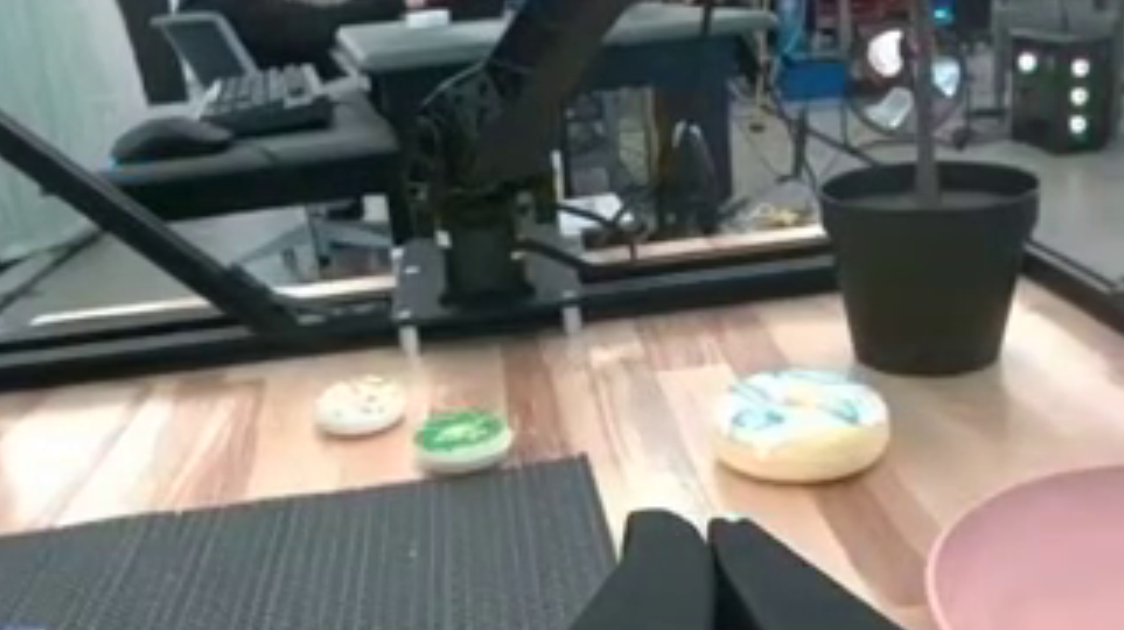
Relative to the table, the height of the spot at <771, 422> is 0.026 metres.
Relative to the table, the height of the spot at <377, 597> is 0.000 metres.
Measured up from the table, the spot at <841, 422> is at 0.026 metres.
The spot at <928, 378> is 0.000 metres above the table.
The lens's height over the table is 0.230 metres.
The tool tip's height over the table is 0.175 metres.
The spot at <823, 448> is 0.017 metres above the table.
